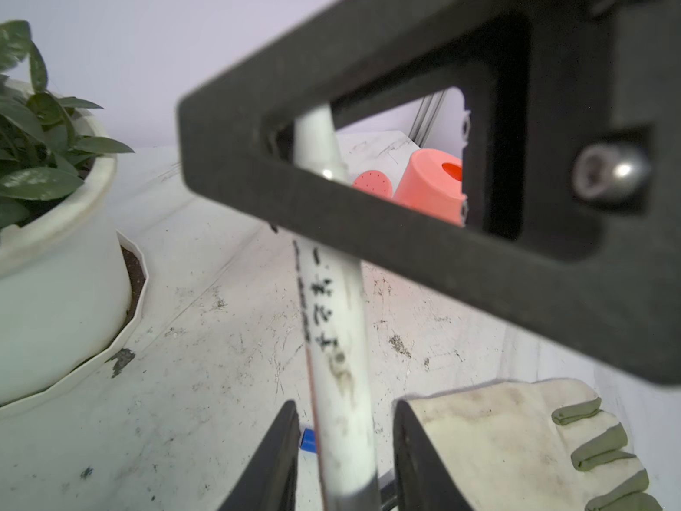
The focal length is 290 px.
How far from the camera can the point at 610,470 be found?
0.28 metres

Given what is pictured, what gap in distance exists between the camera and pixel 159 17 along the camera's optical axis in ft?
1.08

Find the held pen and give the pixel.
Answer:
[333,338]

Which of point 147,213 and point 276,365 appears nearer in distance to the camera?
point 276,365

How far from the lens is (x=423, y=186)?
30.9 centimetres

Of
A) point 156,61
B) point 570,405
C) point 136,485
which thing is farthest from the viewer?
point 156,61

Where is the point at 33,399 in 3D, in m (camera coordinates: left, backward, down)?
(0.204, -0.201, 0.089)

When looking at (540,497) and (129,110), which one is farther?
(129,110)

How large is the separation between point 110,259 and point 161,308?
75 millimetres

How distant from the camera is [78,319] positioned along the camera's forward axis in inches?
7.74

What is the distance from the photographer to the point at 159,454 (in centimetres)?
20.9

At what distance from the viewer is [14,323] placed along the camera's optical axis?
16.0 centimetres

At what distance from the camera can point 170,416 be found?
0.23 meters

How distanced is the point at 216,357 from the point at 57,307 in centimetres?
11.5

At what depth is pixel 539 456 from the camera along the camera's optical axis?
0.26 m

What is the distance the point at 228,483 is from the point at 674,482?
433 mm

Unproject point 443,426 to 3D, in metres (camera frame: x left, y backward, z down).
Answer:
(-0.093, -0.260, 0.143)

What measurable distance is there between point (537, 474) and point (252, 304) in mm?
298
